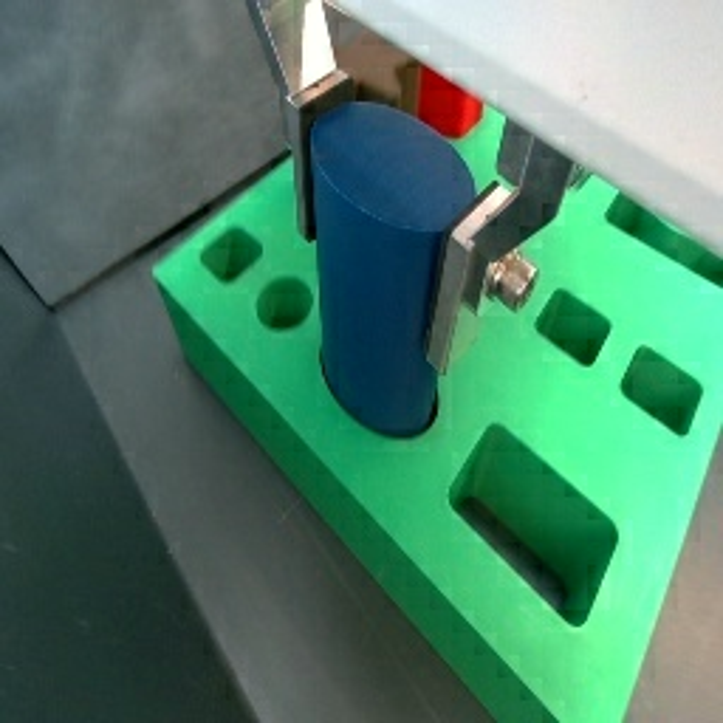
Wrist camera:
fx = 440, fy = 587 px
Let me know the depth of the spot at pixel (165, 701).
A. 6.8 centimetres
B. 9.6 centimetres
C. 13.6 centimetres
C
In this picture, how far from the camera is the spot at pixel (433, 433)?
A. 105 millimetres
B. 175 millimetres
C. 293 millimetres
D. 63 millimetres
B
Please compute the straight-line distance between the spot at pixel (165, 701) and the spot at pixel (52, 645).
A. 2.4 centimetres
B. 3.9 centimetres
B
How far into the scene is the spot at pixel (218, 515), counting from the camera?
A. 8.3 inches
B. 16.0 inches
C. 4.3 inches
A
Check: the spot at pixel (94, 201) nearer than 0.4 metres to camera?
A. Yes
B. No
A
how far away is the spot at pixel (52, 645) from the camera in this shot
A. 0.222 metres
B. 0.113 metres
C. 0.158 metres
B
